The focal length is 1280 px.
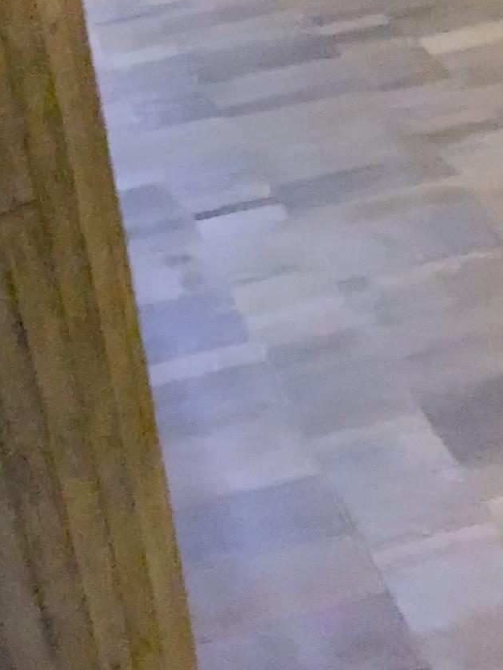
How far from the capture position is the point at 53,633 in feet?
6.18

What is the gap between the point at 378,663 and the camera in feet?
8.65

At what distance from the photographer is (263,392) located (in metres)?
3.41

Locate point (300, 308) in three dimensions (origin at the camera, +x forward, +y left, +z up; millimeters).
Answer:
(3721, -140, 79)

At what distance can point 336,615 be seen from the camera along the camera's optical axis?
2.76 m

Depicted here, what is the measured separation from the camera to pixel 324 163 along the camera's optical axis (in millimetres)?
4442

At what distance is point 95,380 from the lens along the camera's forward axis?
1758mm

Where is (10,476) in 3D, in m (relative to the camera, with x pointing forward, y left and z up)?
(1.69, 0.32, -0.19)

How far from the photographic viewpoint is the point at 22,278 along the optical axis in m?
1.55

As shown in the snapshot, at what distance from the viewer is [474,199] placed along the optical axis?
13.6 feet

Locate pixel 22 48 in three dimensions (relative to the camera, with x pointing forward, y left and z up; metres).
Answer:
(1.44, 0.26, 0.33)

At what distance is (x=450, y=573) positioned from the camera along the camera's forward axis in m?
2.83
